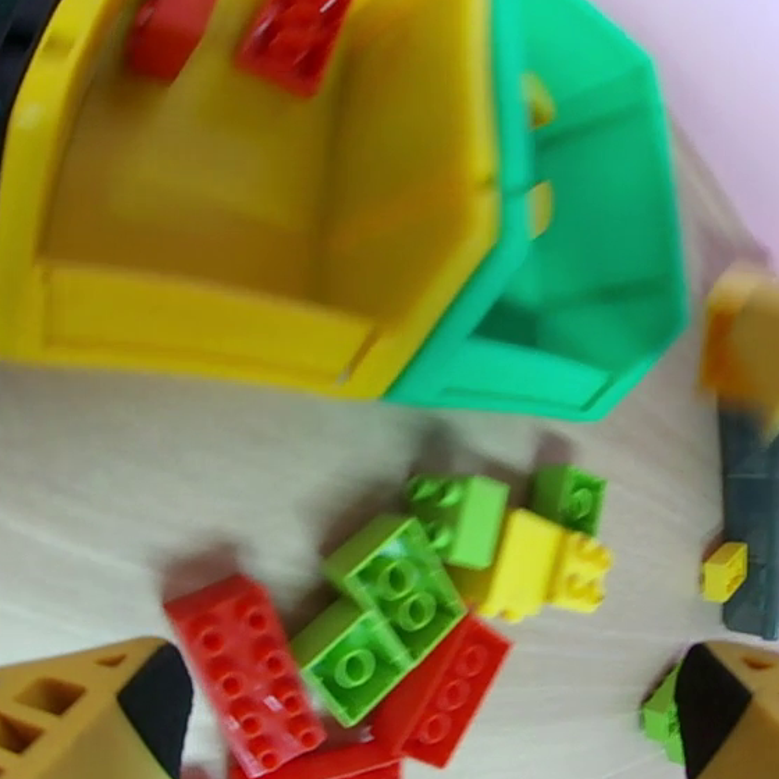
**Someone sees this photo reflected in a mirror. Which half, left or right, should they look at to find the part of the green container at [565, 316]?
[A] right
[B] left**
[B] left

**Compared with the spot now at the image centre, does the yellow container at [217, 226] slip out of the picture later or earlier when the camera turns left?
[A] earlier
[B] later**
[B] later

